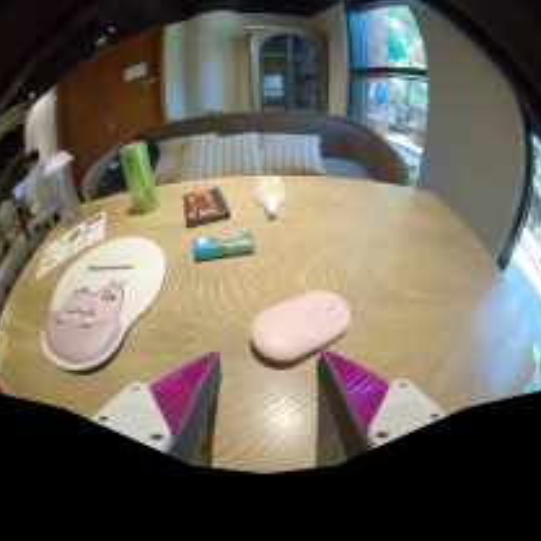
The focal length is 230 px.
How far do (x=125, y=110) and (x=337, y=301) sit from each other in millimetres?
3340

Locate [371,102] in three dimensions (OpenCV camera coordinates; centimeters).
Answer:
(93.8, -153.0, 146.5)

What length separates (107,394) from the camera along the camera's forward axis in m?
0.155

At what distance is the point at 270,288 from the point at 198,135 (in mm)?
1269

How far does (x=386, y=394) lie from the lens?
8.7 cm

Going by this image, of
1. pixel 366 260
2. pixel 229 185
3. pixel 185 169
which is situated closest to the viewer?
pixel 366 260

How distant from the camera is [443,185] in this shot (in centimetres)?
83.4

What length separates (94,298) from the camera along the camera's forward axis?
0.789ft

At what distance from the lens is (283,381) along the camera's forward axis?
183 mm

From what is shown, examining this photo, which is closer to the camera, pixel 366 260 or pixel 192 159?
pixel 366 260

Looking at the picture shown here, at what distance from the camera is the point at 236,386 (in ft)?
0.587

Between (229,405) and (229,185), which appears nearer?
(229,405)

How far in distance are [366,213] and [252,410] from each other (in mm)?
378

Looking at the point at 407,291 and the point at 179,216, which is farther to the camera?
the point at 179,216

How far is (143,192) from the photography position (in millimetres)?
380

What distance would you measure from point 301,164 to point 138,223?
0.856 meters

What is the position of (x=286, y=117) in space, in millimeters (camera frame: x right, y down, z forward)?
(103, -943, 1168)

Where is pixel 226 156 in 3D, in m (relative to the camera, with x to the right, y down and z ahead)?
(-0.223, -0.586, 1.047)

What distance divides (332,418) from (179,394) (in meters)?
0.131

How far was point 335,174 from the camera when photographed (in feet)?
3.384

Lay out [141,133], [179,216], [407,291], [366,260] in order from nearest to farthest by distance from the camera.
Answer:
1. [407,291]
2. [366,260]
3. [179,216]
4. [141,133]

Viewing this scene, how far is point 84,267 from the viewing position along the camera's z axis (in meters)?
0.287

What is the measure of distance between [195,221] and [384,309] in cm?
31.0
